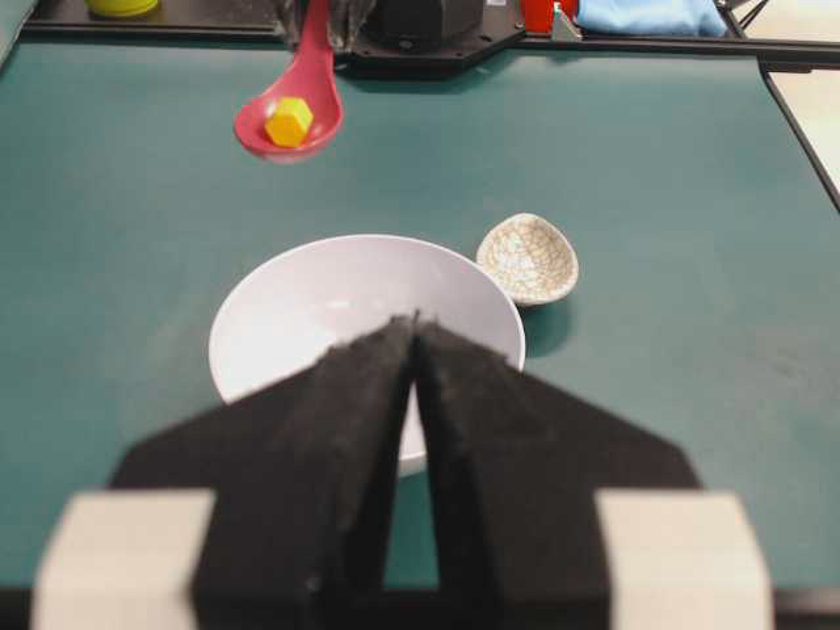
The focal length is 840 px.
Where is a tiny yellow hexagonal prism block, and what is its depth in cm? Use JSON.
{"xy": [289, 122], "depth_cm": 32.1}
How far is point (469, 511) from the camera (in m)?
0.07
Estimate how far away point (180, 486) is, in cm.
6.4
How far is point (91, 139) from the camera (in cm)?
64.7
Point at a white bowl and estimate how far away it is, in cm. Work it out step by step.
Location: (302, 316)
Edges: (213, 327), (505, 294)
Span in pixels = √((505 − 213)² + (327 − 294)²) = 294 px
Real span ≈ 15.7 cm
Distance from the camera = focal length × real span ÷ span in pixels = 840 × 15.7 ÷ 294 = 44.9 cm
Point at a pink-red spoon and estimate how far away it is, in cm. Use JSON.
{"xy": [313, 72], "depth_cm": 32.8}
